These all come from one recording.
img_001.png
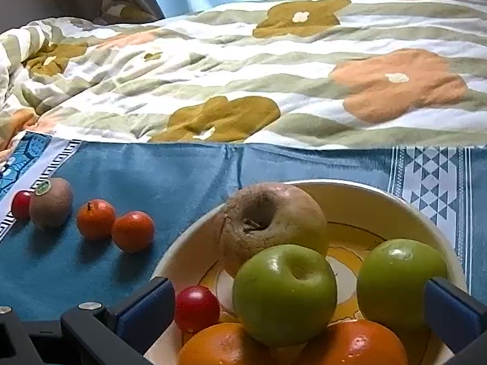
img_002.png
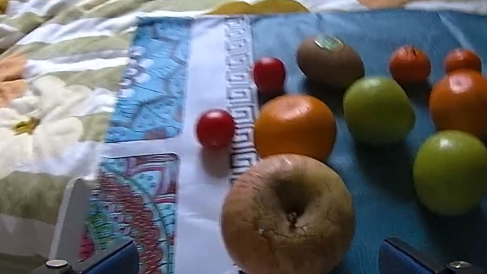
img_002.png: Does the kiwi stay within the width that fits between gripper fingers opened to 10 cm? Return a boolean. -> True
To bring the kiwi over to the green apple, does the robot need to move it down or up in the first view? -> Down.
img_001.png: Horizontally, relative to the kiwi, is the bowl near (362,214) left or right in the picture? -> Right.
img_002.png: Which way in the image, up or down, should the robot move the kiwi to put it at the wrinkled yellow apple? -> Down.
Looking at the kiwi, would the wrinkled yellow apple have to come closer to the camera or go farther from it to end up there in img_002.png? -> Farther.
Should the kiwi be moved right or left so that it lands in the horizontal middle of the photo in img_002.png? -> Left.
